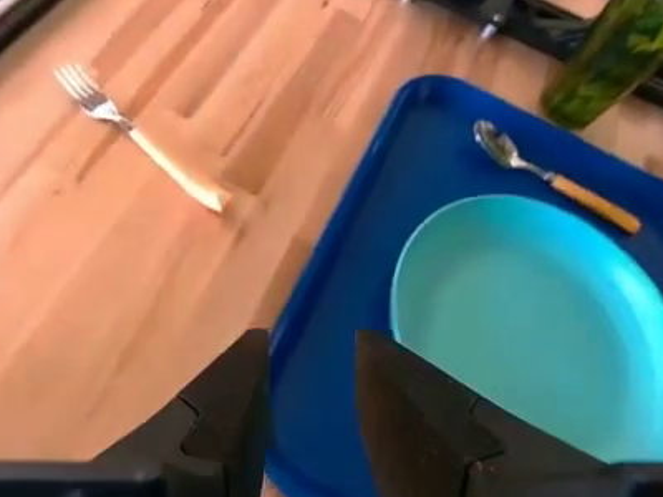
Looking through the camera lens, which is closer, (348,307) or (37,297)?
(37,297)

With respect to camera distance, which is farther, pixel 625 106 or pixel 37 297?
pixel 625 106

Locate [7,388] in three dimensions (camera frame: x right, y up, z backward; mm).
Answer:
(-223, -96, -342)

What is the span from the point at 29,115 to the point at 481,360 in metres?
0.44

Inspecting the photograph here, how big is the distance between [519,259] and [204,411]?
0.49 m

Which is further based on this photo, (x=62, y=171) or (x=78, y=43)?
(x=78, y=43)

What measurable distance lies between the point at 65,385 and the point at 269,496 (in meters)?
0.16

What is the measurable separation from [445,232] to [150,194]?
0.26 meters

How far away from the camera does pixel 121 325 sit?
1.268 ft

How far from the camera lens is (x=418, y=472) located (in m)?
0.07

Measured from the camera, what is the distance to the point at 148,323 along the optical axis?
0.39 metres

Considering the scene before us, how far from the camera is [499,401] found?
44.3 cm

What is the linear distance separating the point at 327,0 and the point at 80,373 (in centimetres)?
49.9

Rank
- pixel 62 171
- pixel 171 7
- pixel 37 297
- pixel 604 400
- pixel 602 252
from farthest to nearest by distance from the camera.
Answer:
pixel 171 7, pixel 602 252, pixel 604 400, pixel 62 171, pixel 37 297

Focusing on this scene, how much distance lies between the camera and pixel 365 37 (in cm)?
62.3

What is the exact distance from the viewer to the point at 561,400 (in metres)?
0.46

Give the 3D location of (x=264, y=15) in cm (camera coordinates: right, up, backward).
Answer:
(-7.6, 25.8, -59.4)

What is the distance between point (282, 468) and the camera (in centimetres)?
36.0

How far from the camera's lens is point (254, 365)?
8.5 cm

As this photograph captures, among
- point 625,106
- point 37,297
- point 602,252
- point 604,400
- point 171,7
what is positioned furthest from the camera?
point 625,106

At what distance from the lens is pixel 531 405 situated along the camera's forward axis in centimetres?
44.9

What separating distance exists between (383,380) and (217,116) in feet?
1.52

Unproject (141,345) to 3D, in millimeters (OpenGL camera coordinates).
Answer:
(-141, -72, -384)
